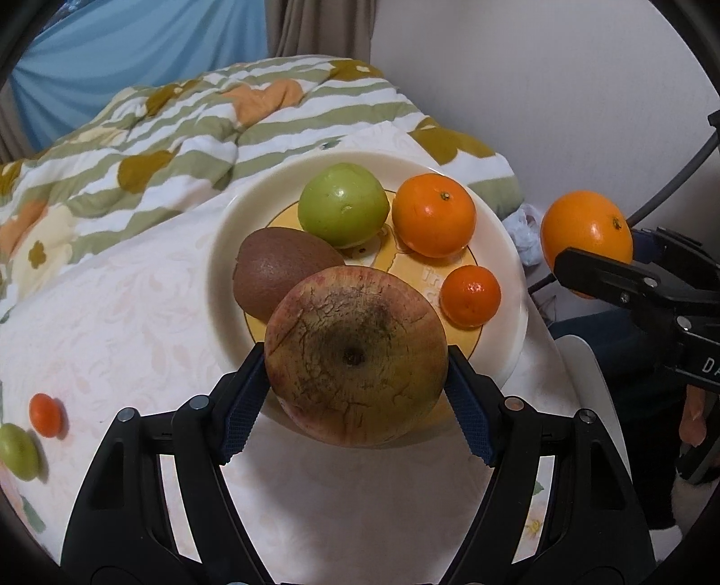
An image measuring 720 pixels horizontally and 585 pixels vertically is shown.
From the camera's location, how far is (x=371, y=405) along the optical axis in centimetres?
8.1

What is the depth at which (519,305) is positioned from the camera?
5.90 inches

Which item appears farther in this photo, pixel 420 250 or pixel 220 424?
pixel 420 250

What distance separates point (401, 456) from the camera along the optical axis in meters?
0.13

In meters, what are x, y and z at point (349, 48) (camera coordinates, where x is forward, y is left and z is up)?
(0.965, 0.041, 1.050)

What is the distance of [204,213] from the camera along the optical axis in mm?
205

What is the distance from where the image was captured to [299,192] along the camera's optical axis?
197 mm

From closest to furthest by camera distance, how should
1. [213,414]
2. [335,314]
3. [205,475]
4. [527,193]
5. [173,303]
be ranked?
[205,475]
[213,414]
[335,314]
[173,303]
[527,193]

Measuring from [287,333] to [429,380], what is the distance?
5.1 centimetres

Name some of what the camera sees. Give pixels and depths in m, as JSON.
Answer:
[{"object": "plate", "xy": [252, 207], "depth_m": 0.174}]

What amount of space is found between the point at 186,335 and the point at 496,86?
2.673 ft

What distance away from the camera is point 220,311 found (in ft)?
0.45

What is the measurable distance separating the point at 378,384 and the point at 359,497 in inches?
3.85

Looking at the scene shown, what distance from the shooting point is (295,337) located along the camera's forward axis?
0.289 feet

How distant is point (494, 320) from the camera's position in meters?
0.16

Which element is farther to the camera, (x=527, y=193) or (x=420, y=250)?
(x=527, y=193)

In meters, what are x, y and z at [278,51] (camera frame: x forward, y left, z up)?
(0.891, 0.353, 0.990)

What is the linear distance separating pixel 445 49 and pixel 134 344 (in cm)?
97.2
